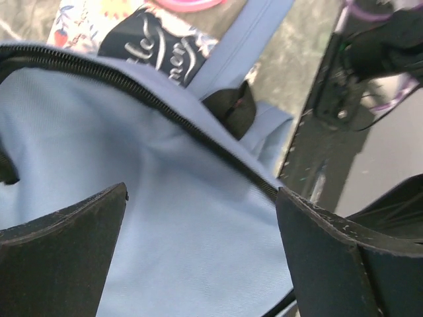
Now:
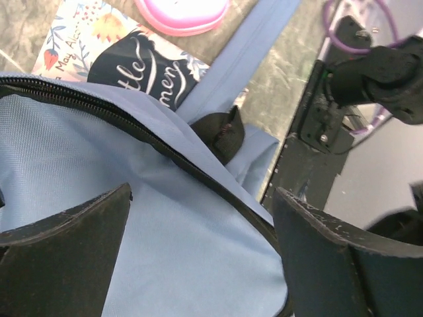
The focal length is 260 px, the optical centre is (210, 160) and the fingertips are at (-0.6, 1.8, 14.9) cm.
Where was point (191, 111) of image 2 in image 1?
[201, 88]
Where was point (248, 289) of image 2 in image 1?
[263, 263]
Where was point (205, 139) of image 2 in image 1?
[217, 114]
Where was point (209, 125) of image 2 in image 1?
[220, 101]
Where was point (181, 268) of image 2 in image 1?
[192, 241]
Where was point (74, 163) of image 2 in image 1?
[84, 135]
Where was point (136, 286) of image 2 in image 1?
[150, 260]
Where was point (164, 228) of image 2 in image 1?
[174, 201]
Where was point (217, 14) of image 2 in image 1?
out of view
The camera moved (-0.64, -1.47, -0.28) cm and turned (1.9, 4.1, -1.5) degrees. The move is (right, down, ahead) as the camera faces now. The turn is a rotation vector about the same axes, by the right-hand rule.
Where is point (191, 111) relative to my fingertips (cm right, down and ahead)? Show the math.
In image 1: (201, 88)
Lens distortion: small
Corrected for the turn = (201, 88) rotated by (-1.9, -4.1, 1.5) degrees = (184, 96)
Disparity in y = 96 - 111 = -15 px
Pixels from centre = 96 - 160 = -64 px
Depth = (focal length * move down - pixels from centre * move ahead) / disparity = (260 * (-1.47) - (-64) * (-0.28)) / (-15) = (-382.2 - 17.92) / (-15) = -400.12 / (-15) = 26.7 cm
Right of the camera = (x - centre x) * depth / focal length = (191 - 210) * 26.7 / 260 = -2.0 cm
Down from the camera = (y - centre y) * depth / focal length = (111 - 160) * 26.7 / 260 = -5.0 cm
From the fingertips = (right, down, depth) - fingertips = (-2.0, -5.0, 26.7) - (-0.6, 1.8, 14.9) = (-1.4, -6.8, 11.8) cm
Would the fingertips close on that exact spot? no
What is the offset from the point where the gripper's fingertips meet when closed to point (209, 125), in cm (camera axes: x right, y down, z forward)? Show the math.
In image 1: (220, 101)
Lens distortion: small
Corrected for the turn = (220, 101) rotated by (-1.9, -4.1, 1.5) degrees = (203, 110)
Disparity in y = 110 - 125 = -15 px
Pixels from centre = 110 - 160 = -50 px
Depth = (focal length * move down - pixels from centre * move ahead) / disparity = (260 * (-1.47) - (-50) * (-0.28)) / (-15) = (-382.2 - 14) / (-15) = -396.2 / (-15) = 26.4 cm
Right of the camera = (x - centre x) * depth / focal length = (209 - 210) * 26.4 / 260 = -0.1 cm
Down from the camera = (y - centre y) * depth / focal length = (125 - 160) * 26.4 / 260 = -3.6 cm
From the fingertips = (right, down, depth) - fingertips = (-0.1, -3.6, 26.4) - (-0.6, 1.8, 14.9) = (0.5, -5.4, 11.5) cm
Would the fingertips close on that exact spot? no
